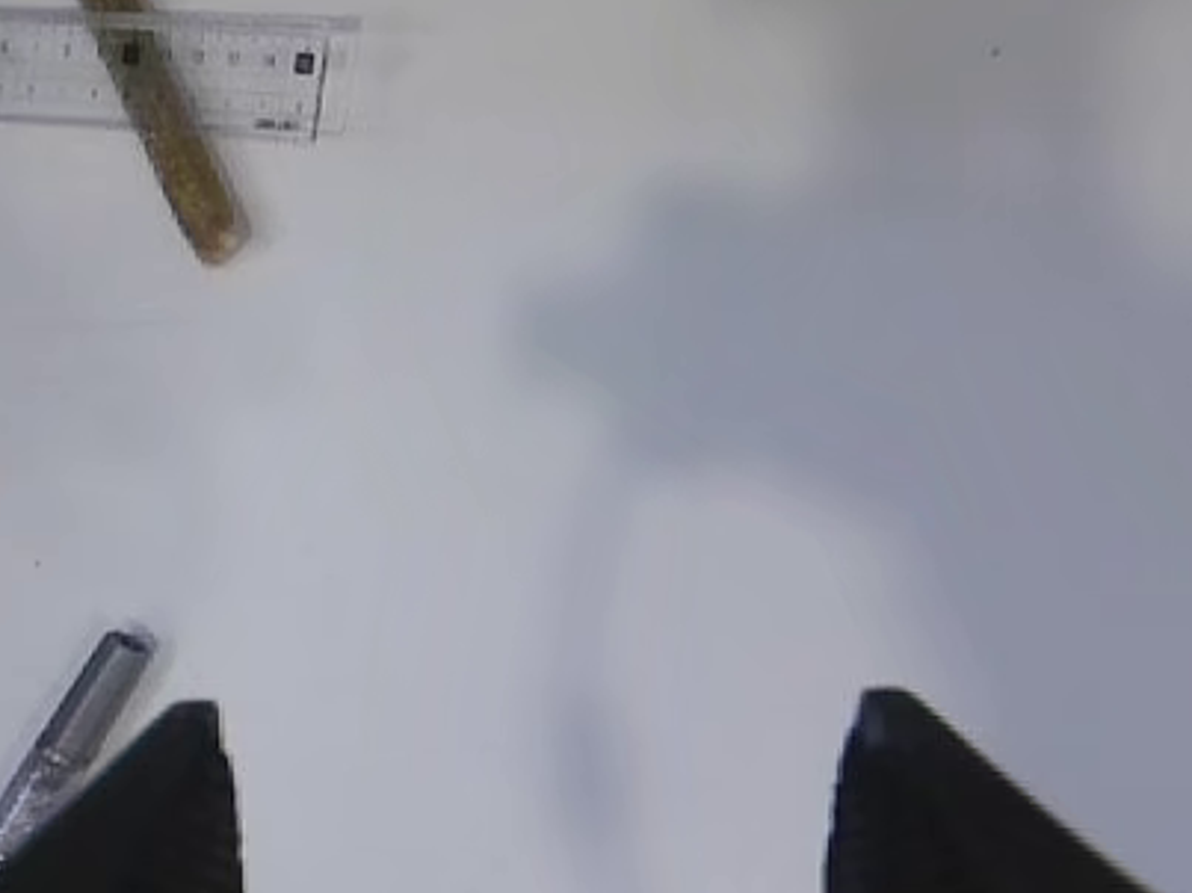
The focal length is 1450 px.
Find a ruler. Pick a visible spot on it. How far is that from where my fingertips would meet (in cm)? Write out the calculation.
Where the fingertips would meet: at (525, 735), depth ≈ 12.1 cm
Ruler: at (267, 75), depth ≈ 36.5 cm
Forward = object depth - fingertip depth = 36.5 - 12.1 = 24.4 cm
Right of the fingertips ≈ -6.7 cm
Down from the fingertips ≈ -11.5 cm
Total distance = √(forward² + right² + down²) = √(24.4² + (-6.7)² + (-11.5)²) = 27.8 cm
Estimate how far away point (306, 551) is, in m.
0.356
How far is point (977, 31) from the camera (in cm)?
33.2
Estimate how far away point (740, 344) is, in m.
0.337
